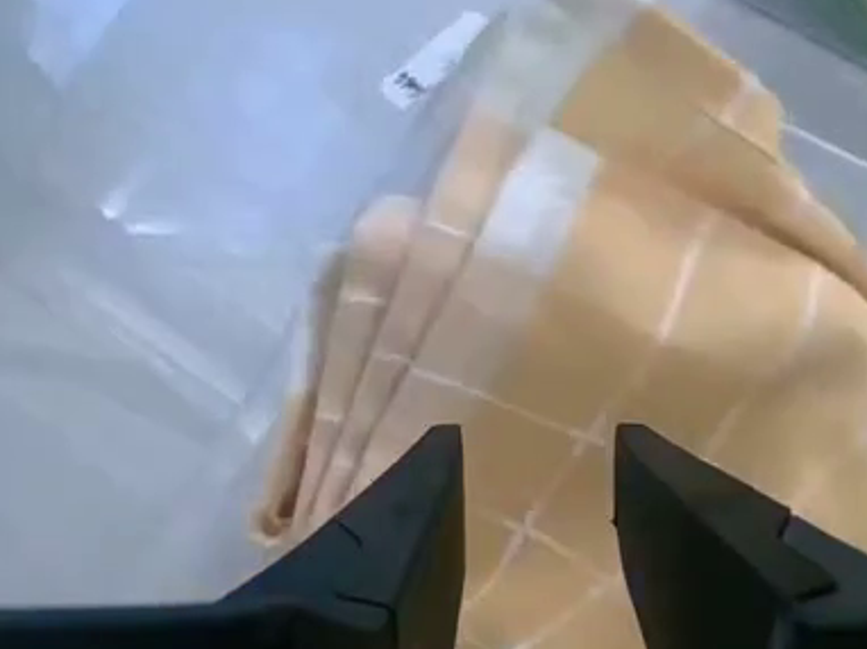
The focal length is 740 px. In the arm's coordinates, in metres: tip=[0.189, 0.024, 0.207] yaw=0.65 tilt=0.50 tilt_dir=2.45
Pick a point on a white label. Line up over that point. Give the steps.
White label: pixel (430, 64)
Going straight down, the gripper lands at: (559, 435)
Gap right in the image ≈ -0.060 m
Gap up in the image ≈ 0.177 m
Image right, in the arm's axes = (cos(yaw), sin(yaw)) = (cos(0.65), sin(0.65)) = (0.796, 0.605)
Image up, in the arm's axes = (-sin(yaw), cos(yaw)) = (-0.605, 0.796)
Move = gap right × image right + gap up × image up = -0.060 × (0.796, 0.605) + 0.177 × (-0.605, 0.796) = (-0.155, 0.105) m
New position = tip + move = (0.189, 0.024) + (-0.155, 0.105) = (0.034, 0.129) m
Distance to move = √((-0.155)² + 0.105²) = 0.187 m
Lined up already (within 0.02 m)? 0.187 ≥ 0.02, so no
